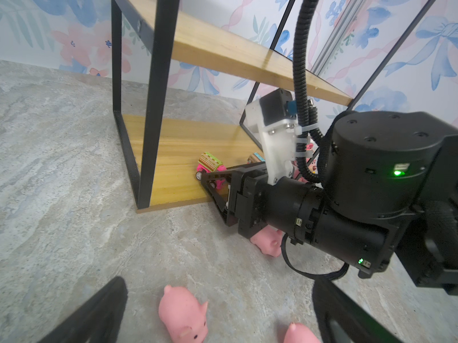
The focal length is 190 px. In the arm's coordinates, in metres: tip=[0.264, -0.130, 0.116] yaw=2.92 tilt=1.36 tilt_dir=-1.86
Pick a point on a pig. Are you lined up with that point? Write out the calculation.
Pig: pixel (184, 314)
Spot straight below the gripper: (182, 336)
Error right in the image ≈ 0.000 m
Error up in the image ≈ 0.013 m
Image right, in the arm's axes = (cos(yaw), sin(yaw)) = (cos(2.92), sin(2.92)) = (-0.976, 0.220)
Image up, in the arm's axes = (-sin(yaw), cos(yaw)) = (-0.220, -0.976)
Move = error right · image right + error up · image up = 0.000 · (-0.976, 0.220) + 0.013 · (-0.220, -0.976) = (-0.003, -0.013) m
Target = tip + move = (0.264, -0.130) + (-0.003, -0.013) = (0.261, -0.143) m
Length of the move = √((-0.003)² + (-0.013)²) = 0.013 m
Lined up (within 0.02 m)? 0.013 < 0.02, so yes
